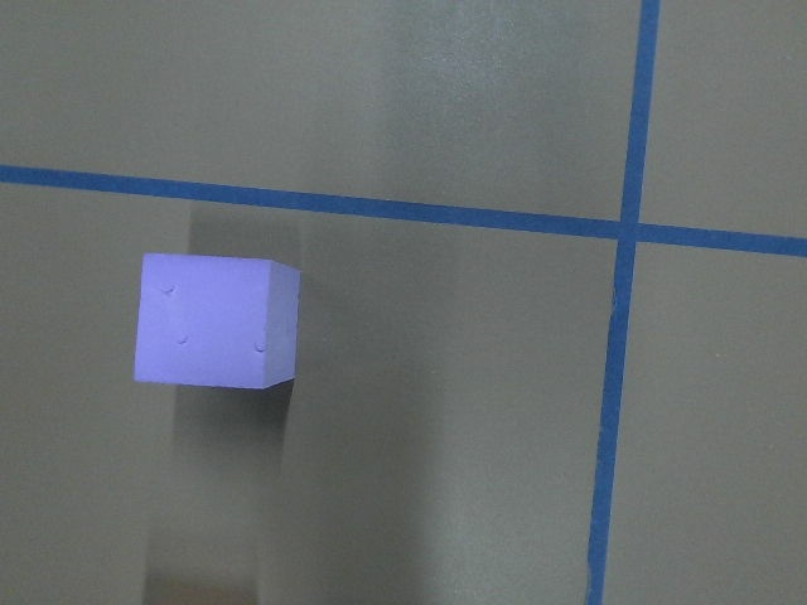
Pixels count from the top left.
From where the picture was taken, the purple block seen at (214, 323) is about 27.0 centimeters away.
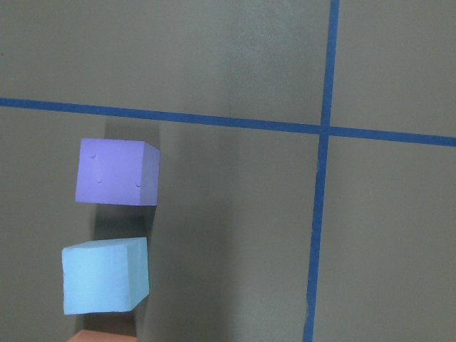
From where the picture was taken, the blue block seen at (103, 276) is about 28.6 centimeters away.
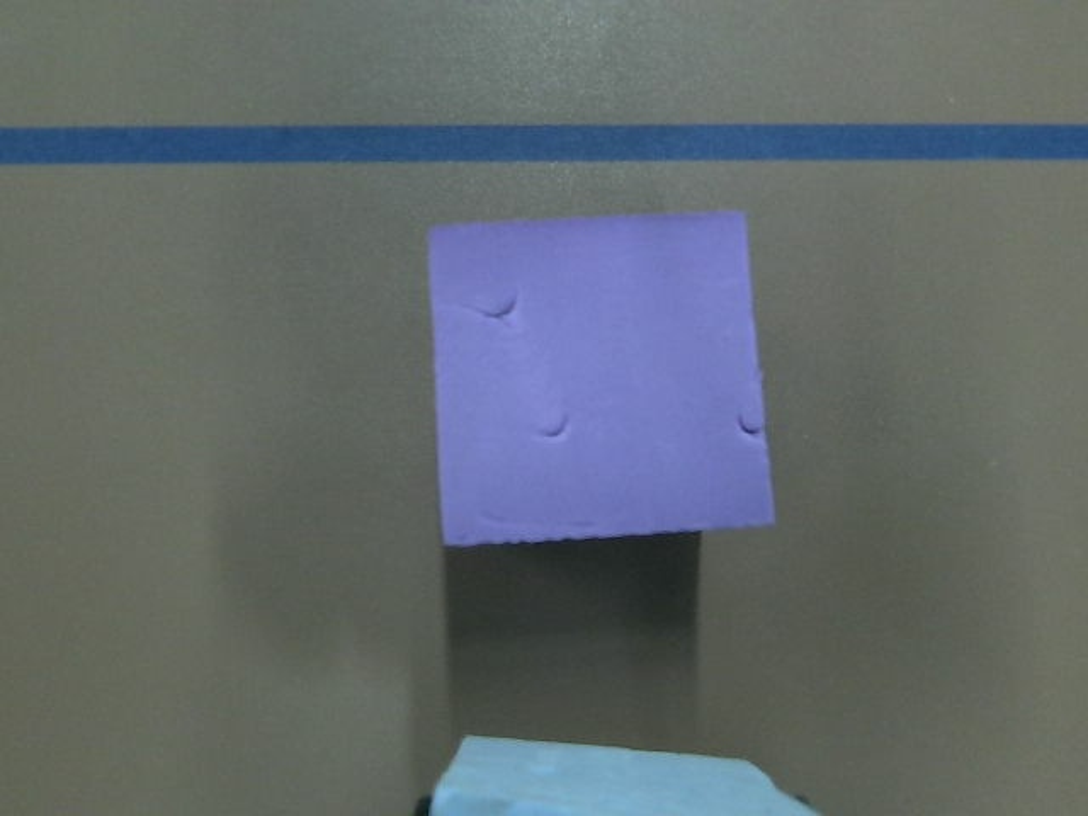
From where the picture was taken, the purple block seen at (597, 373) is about 14.7 centimeters away.
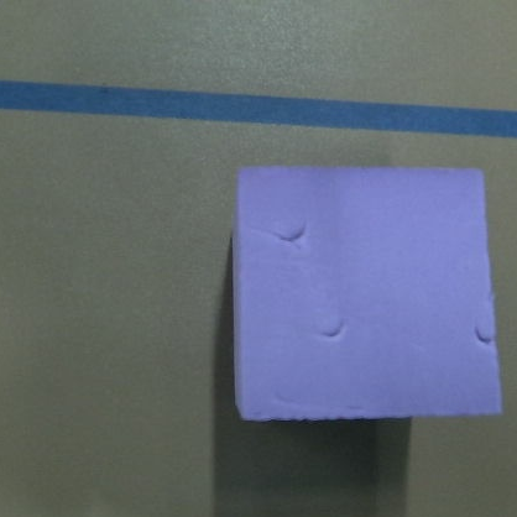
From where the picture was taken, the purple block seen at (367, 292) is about 13.6 centimeters away.
